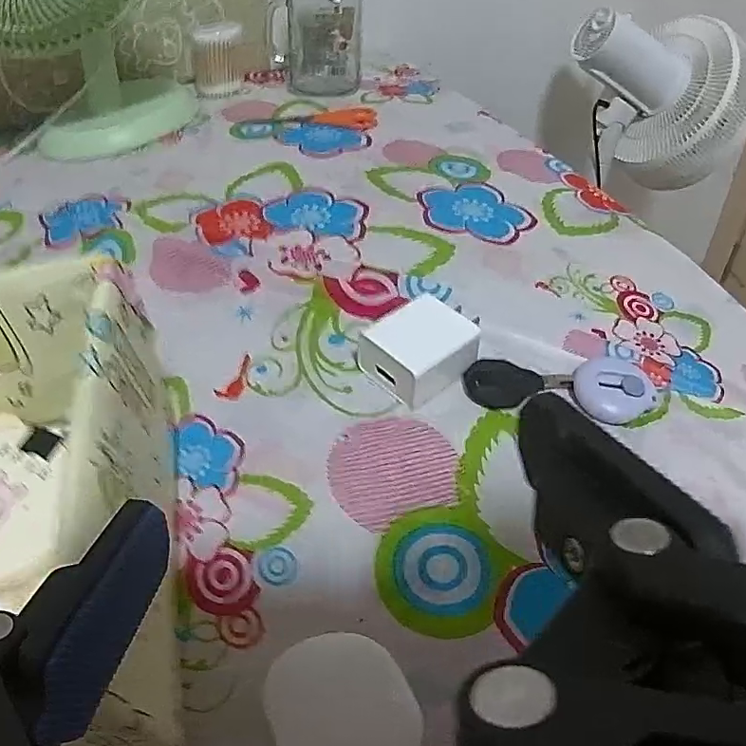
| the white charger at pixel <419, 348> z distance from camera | 26 centimeters |
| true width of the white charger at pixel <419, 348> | 5 centimeters |
